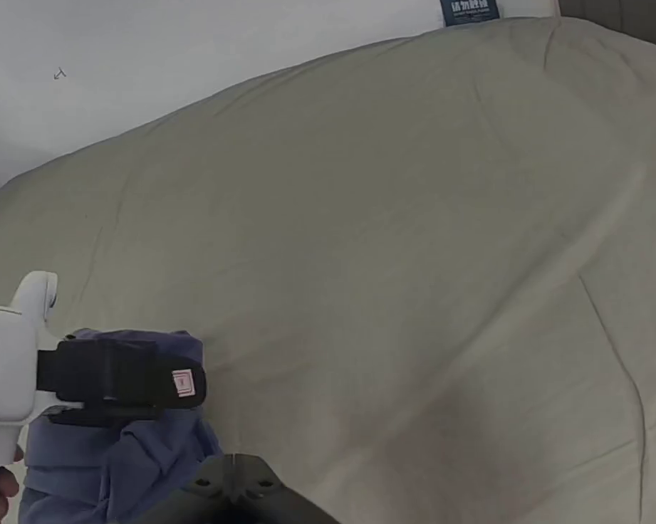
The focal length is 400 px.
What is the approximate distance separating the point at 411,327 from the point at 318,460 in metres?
0.139

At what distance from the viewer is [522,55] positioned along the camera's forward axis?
2.354ft

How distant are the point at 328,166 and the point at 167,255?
26.1 centimetres

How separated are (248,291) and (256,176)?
24.7 centimetres

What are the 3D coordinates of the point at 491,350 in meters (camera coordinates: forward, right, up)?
(0.316, 0.137, -0.070)

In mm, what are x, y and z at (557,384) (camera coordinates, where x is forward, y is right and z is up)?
(281, 183, -90)

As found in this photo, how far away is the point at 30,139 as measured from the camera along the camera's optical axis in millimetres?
1172

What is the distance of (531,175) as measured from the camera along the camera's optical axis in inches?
17.95

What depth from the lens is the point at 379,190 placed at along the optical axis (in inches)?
19.88

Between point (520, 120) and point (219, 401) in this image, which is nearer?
point (219, 401)

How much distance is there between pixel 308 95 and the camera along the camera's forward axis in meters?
0.824

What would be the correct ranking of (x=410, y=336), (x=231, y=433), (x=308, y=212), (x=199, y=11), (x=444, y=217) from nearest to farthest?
(x=231, y=433), (x=410, y=336), (x=444, y=217), (x=308, y=212), (x=199, y=11)

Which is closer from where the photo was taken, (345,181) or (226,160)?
(345,181)

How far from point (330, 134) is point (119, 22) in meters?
0.856

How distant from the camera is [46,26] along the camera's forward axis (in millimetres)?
925

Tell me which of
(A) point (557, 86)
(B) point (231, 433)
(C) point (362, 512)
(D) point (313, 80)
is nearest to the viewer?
(C) point (362, 512)

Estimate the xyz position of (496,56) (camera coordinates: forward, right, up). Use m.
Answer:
(0.746, 0.368, 0.420)

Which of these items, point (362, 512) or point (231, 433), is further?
point (231, 433)

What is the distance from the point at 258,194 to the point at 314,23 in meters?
0.768

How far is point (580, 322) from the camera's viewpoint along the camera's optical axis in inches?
12.23

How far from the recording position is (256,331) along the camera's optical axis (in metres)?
0.386

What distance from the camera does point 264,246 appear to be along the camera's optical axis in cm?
48.0

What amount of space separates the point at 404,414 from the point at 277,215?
31.1 cm
